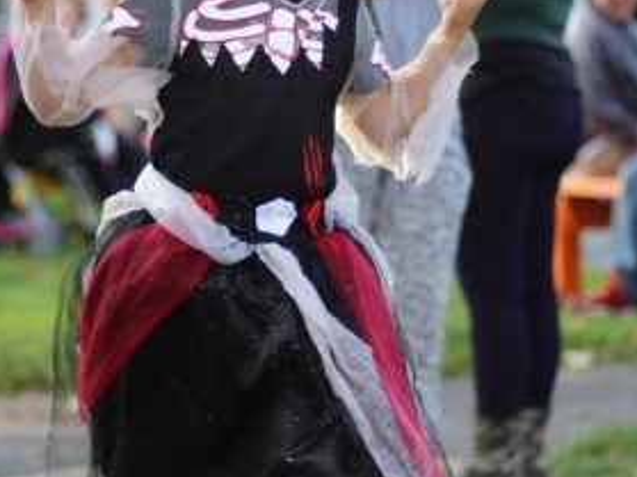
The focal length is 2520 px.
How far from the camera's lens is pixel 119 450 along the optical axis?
13.9 ft

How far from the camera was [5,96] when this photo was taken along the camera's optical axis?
16.8m

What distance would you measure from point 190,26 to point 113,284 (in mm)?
463

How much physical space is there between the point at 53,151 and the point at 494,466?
9982 mm

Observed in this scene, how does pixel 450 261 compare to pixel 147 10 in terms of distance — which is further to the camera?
pixel 450 261

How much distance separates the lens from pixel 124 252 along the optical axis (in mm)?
4254

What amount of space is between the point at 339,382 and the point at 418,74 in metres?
0.72

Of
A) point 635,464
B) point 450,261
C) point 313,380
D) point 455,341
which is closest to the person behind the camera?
point 313,380

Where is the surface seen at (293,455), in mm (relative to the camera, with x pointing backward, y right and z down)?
(-4128, -41, 355)

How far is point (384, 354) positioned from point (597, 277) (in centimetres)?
1035

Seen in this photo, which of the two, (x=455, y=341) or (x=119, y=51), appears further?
(x=455, y=341)

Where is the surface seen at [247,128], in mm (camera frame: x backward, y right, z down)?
(-4293, -120, -187)

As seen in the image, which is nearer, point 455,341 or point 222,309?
point 222,309

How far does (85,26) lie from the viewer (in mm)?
40954

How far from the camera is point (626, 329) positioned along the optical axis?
11.7 metres

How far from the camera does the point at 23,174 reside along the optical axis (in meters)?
17.1

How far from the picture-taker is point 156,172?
14.3ft

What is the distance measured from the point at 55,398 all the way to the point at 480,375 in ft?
9.11

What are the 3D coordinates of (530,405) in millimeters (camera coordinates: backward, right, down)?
(-7235, 604, 475)

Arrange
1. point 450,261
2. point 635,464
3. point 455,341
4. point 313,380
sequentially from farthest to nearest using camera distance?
point 455,341 → point 635,464 → point 450,261 → point 313,380

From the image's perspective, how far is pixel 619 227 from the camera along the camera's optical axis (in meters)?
12.7

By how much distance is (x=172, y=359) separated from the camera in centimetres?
420

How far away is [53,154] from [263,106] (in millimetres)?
12693
